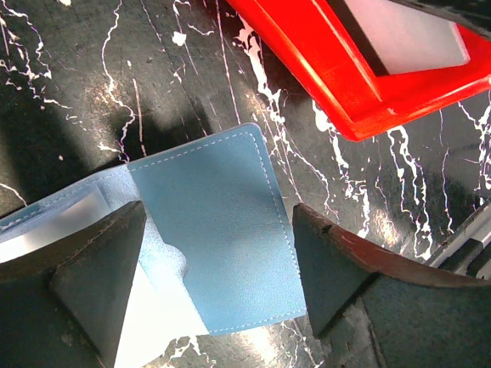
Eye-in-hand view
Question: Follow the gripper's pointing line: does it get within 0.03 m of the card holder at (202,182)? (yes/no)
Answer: yes

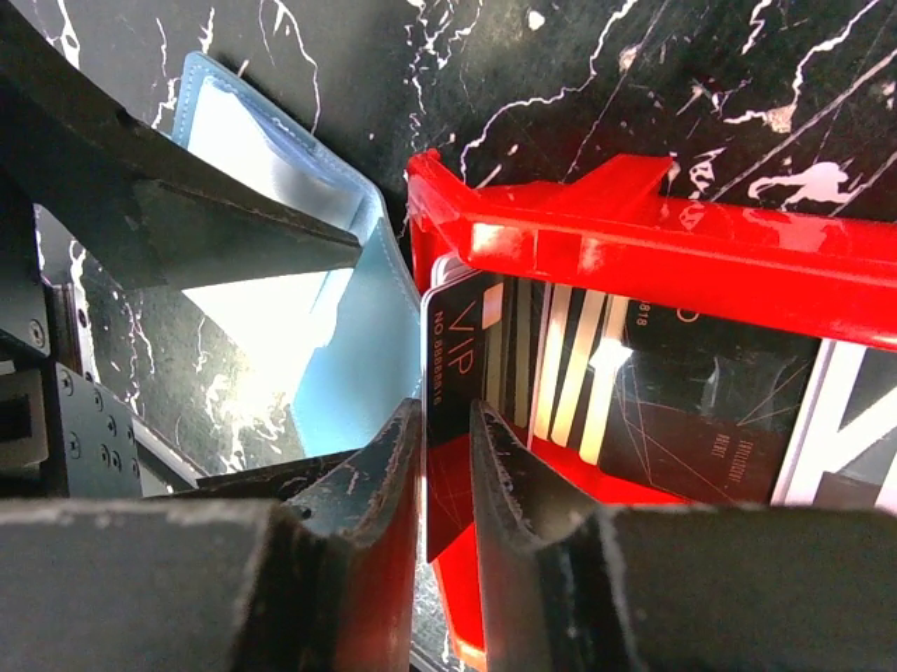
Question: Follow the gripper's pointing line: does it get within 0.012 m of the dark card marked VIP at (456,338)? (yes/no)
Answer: no

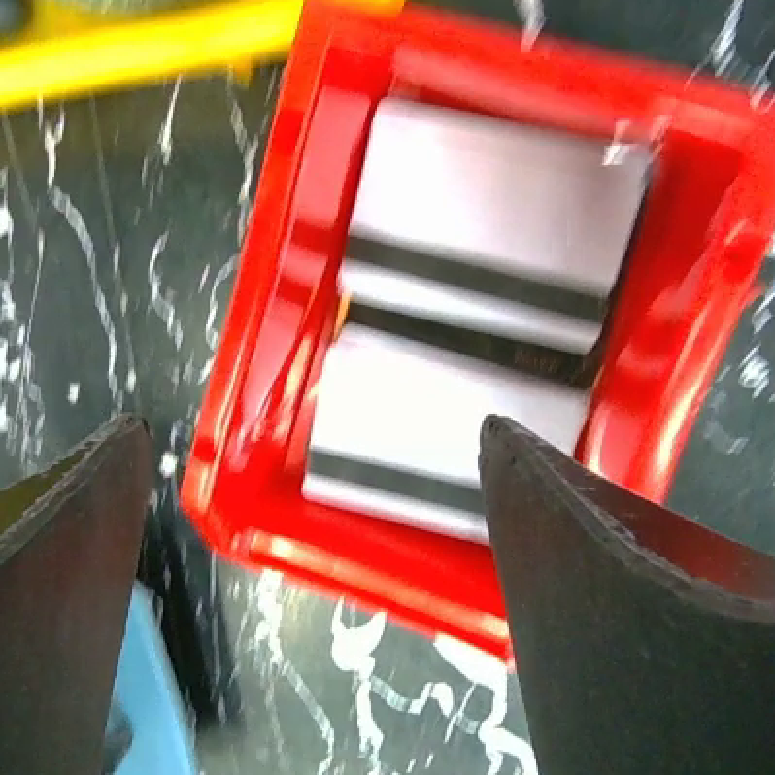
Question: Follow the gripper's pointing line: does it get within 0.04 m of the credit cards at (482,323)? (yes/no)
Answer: no

